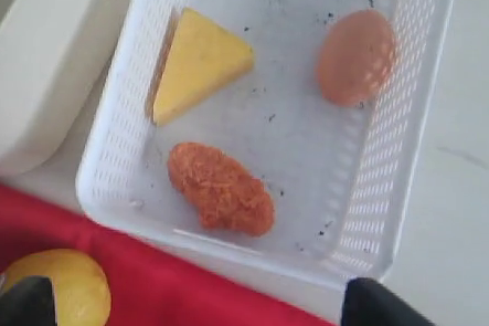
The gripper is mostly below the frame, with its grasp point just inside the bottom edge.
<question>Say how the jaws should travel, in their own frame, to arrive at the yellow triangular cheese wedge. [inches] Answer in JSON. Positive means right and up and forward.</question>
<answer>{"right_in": 0, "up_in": 1, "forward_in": 8}</answer>
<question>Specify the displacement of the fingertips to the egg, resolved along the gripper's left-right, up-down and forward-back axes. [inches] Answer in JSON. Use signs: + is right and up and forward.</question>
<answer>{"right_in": 4, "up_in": 1, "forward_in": 8}</answer>
